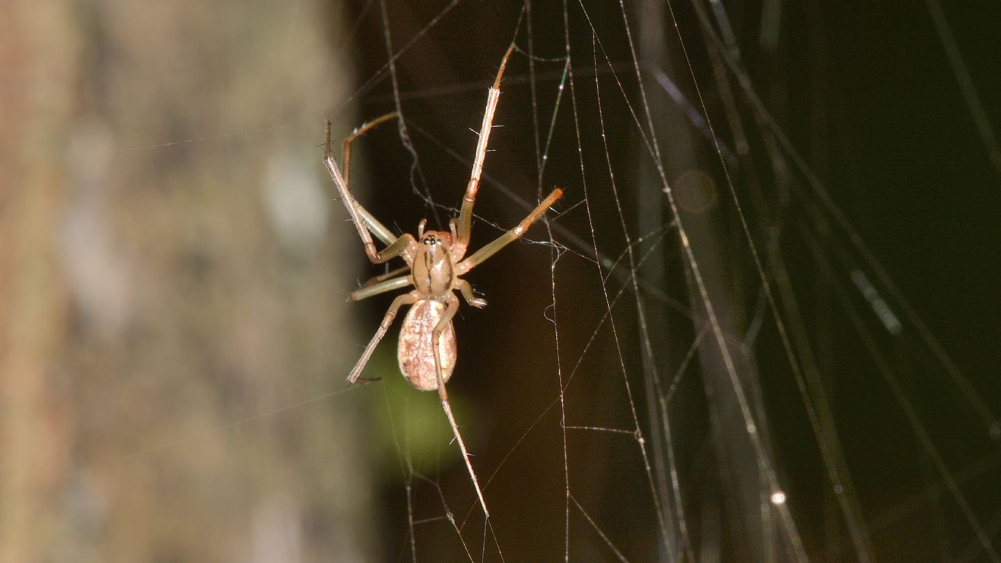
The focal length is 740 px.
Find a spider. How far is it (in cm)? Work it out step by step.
Location: (427, 274)
Endpoints: (484, 510), (511, 45)
Size in pixels = √((511 − 484)² + (510 − 45)²) = 466 px
Physical size ≈ 1.9 cm
Distance = focal length × physical size / size in pixels = 740 × 1.9 / 466 = 3.0 cm
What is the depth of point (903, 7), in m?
0.031
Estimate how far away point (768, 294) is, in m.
0.034
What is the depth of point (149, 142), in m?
0.042
